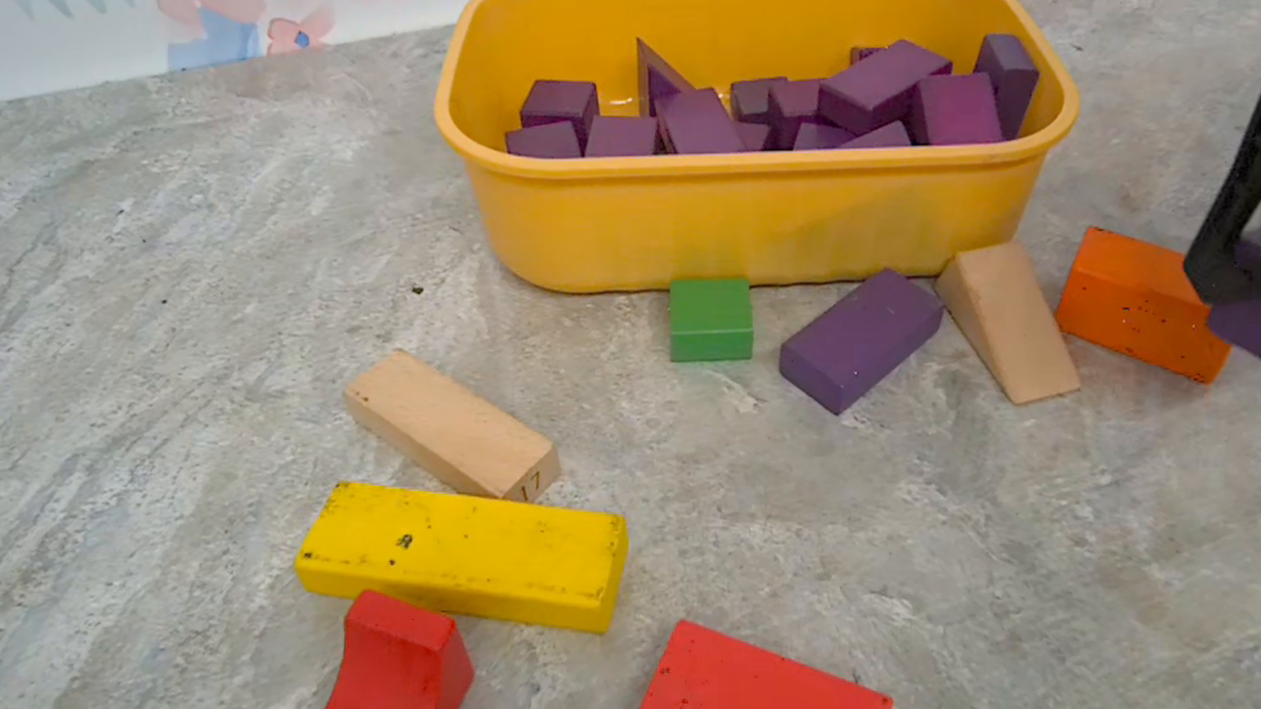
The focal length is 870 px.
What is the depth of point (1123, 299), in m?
0.314
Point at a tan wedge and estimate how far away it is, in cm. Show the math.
Position in the image: (1006, 325)
Edge pixels: (973, 250), (1037, 400)
Size in pixels = √((1037 − 973)² + (400 − 250)²) = 163 px
Actual size ≈ 5.8 cm
Depth = focal length × actual size ÷ size in pixels = 870 × 5.8 ÷ 163 = 31.0 cm
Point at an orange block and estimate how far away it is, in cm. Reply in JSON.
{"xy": [1135, 303], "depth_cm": 31.2}
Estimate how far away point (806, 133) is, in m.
0.372
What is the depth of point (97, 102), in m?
0.445
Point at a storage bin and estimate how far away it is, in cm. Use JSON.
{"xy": [758, 215], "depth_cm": 31.6}
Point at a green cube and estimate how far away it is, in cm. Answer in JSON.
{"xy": [709, 319], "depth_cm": 31.8}
